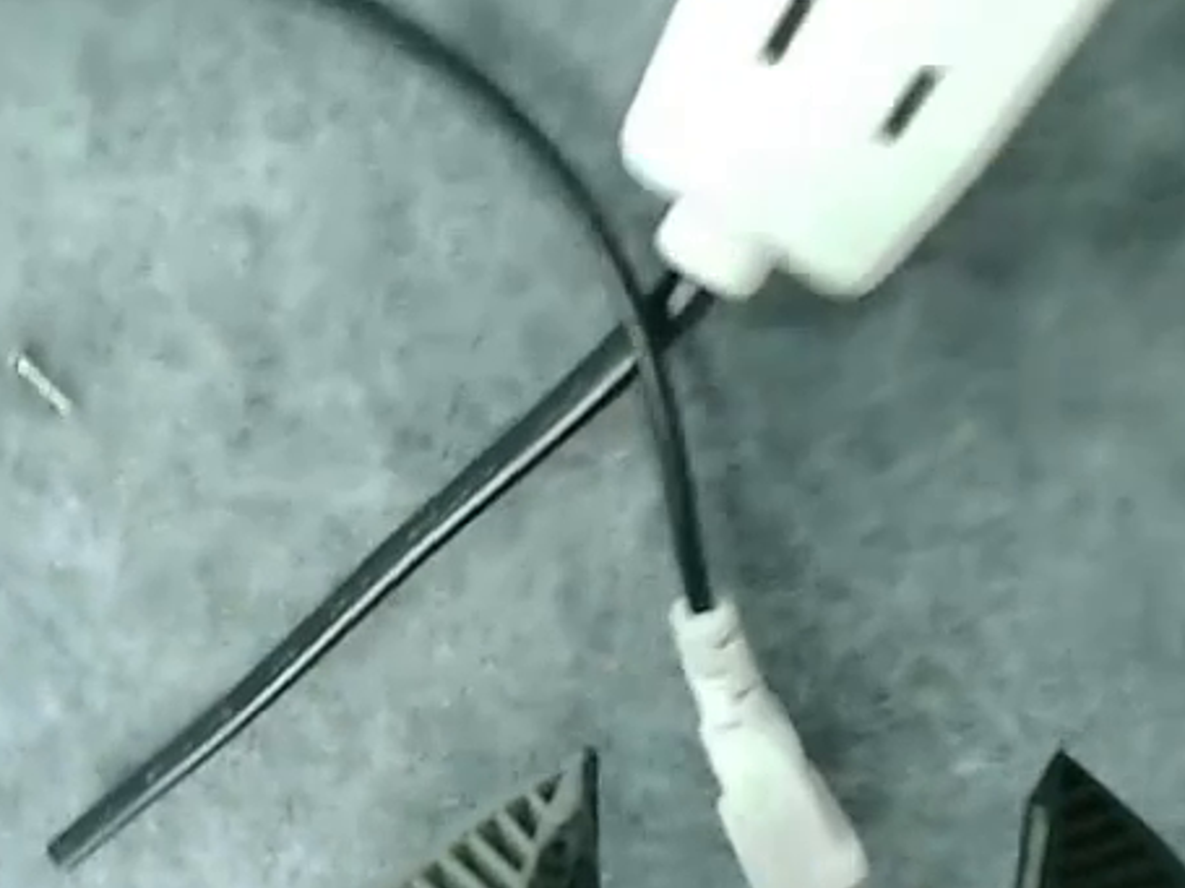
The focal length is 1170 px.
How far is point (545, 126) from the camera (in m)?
0.117
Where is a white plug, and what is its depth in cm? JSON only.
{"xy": [766, 787], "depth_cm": 13.7}
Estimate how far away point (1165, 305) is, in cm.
12.4
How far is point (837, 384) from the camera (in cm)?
13.0
